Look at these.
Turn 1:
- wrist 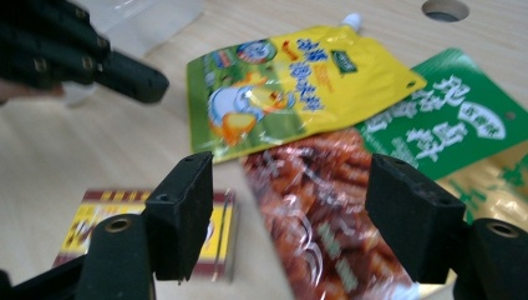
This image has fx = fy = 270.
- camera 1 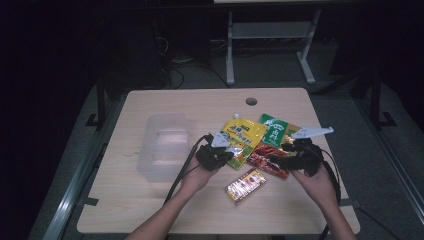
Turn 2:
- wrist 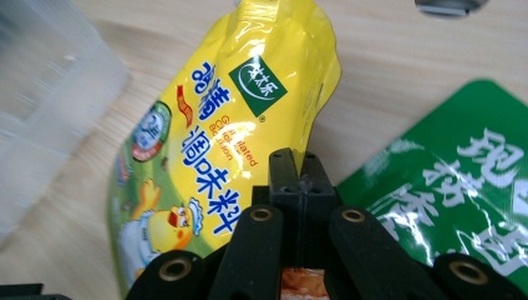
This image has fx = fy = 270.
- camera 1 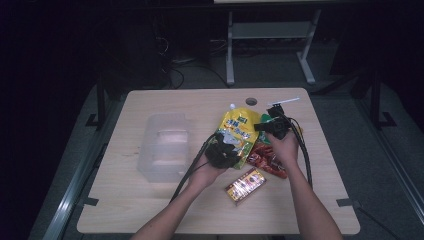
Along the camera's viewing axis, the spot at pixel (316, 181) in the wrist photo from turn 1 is 20.5 cm out.
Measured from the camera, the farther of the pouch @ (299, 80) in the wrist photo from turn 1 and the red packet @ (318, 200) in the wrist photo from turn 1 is the pouch.
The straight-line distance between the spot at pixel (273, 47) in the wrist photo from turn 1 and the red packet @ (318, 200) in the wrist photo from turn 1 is 16.9 cm.
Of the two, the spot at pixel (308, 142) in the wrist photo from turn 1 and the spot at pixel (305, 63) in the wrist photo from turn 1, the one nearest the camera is the spot at pixel (308, 142) in the wrist photo from turn 1.
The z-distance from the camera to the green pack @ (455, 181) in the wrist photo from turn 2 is 14.4 cm.
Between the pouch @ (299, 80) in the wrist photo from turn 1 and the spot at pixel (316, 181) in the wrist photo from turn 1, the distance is 10.0 cm.
